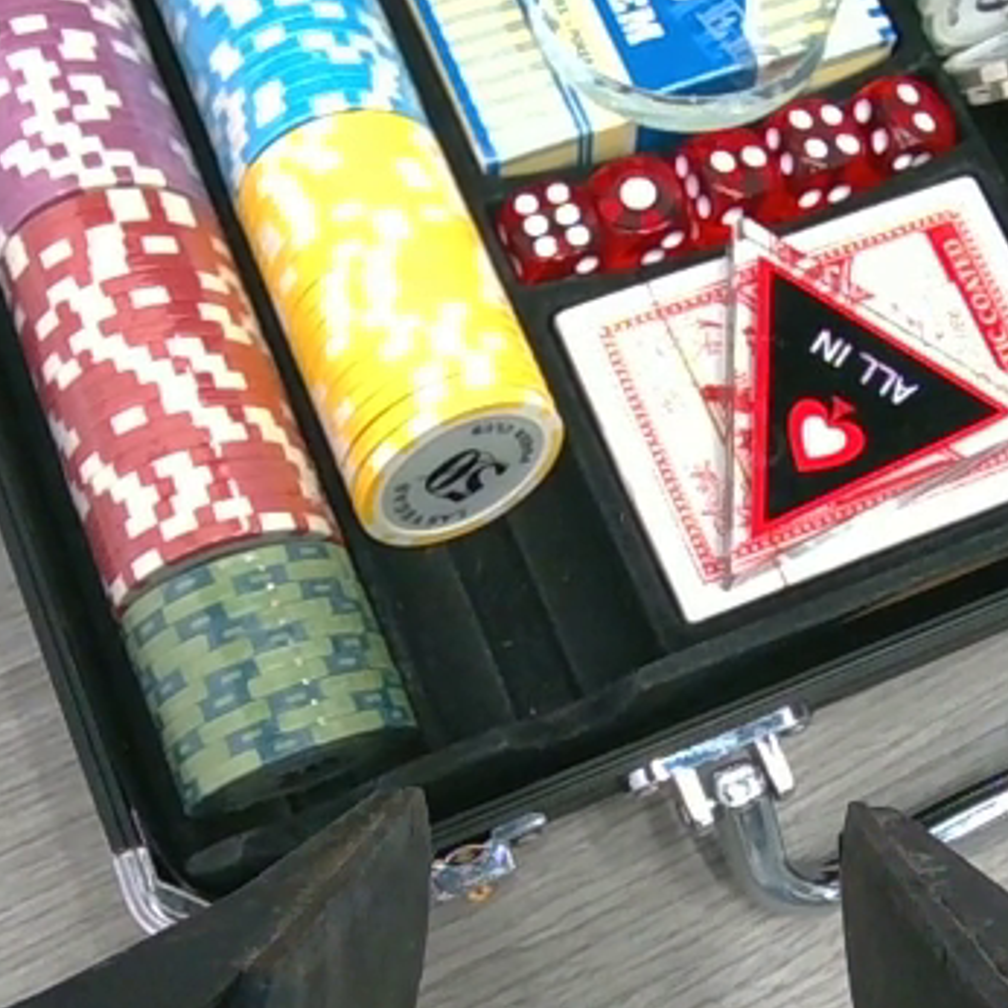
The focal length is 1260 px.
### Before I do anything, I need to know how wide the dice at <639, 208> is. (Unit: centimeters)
Approximately 1.9 cm

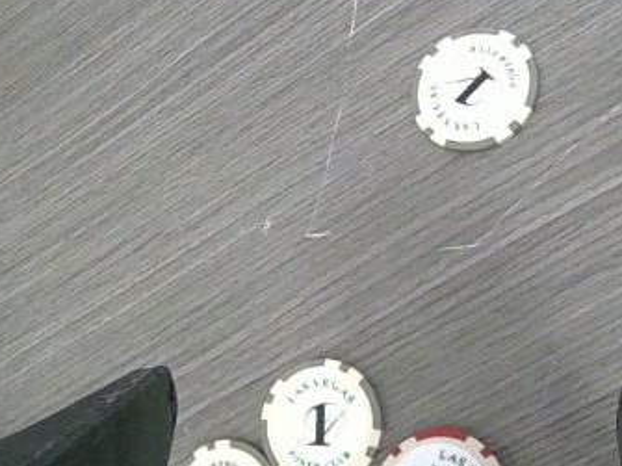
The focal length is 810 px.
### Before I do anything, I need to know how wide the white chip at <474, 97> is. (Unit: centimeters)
Approximately 3.7 cm

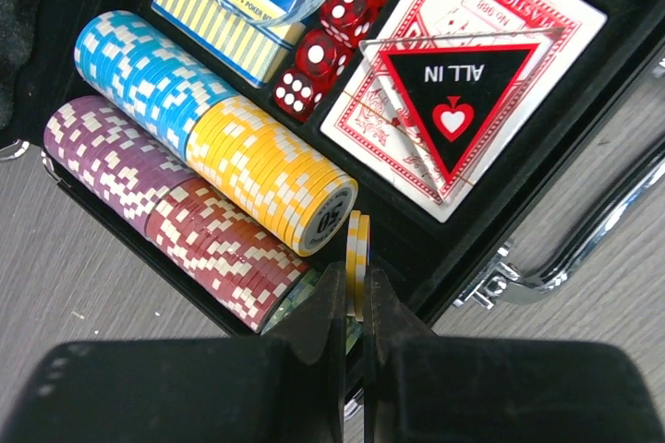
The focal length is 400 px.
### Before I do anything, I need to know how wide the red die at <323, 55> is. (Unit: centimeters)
Approximately 2.0 cm

